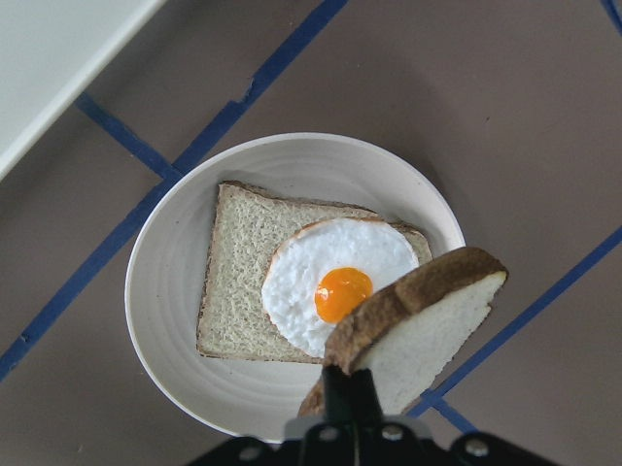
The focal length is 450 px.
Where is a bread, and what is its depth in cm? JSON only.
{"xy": [411, 327], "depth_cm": 14.8}
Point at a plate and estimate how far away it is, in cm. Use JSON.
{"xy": [240, 397], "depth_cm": 29.5}
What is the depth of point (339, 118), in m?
0.256
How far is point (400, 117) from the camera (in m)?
0.260
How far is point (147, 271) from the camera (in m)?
0.253
